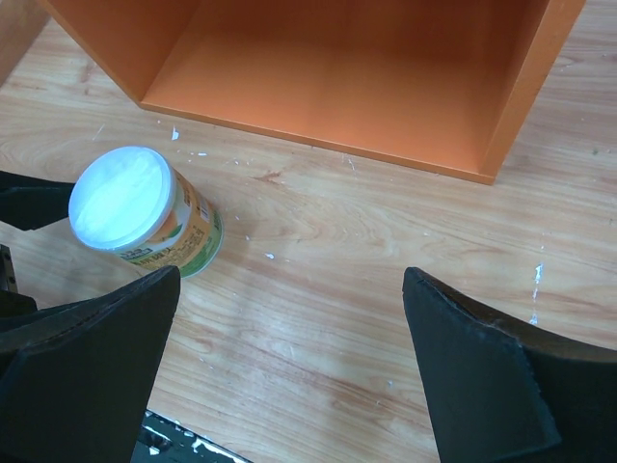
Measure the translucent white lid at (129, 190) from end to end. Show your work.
Physical size ≈ 7.4 cm
Opposite edges: (80, 240), (162, 158)
Apparent size = sqrt((162 - 80)^2 + (240 - 158)^2) = 116 px
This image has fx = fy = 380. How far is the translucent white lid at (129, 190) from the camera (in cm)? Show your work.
Depth = focal length * physical size / apparent size = 380 * 7.4 / 116 = 24.2 cm
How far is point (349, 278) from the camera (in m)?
0.278
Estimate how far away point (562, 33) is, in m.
0.154
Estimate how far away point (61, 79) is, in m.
0.437
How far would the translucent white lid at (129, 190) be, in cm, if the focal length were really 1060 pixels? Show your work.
Depth = focal length * physical size / apparent size = 1060 * 7.4 / 116 = 67.6 cm
